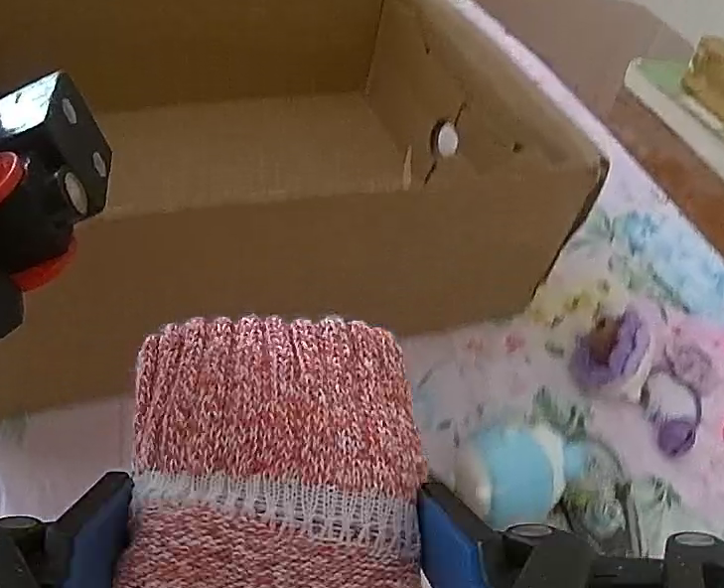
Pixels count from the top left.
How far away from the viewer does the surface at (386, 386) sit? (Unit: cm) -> 15.4 cm
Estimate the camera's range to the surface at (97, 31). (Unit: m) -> 0.392 m
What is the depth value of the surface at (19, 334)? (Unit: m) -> 0.247 m
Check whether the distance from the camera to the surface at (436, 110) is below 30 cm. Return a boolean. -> false
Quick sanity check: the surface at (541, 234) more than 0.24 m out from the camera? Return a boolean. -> true
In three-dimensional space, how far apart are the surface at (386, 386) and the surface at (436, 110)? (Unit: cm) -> 31.6 cm
